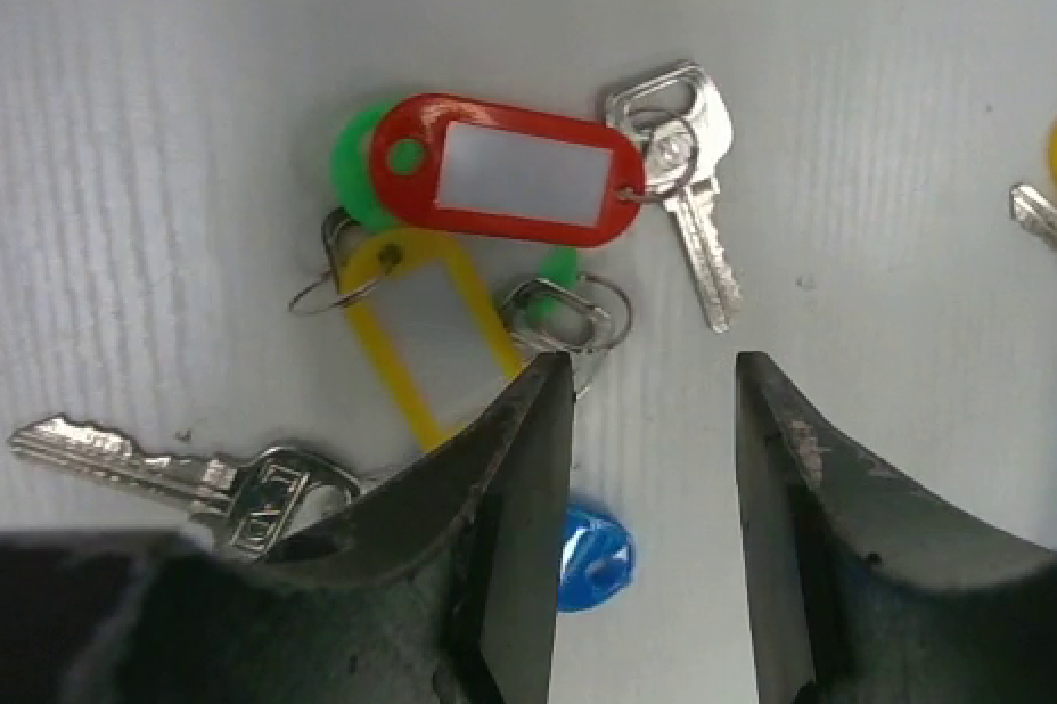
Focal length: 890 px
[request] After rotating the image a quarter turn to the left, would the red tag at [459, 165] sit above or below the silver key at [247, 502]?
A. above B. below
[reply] A
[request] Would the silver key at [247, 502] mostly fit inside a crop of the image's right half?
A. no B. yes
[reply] A
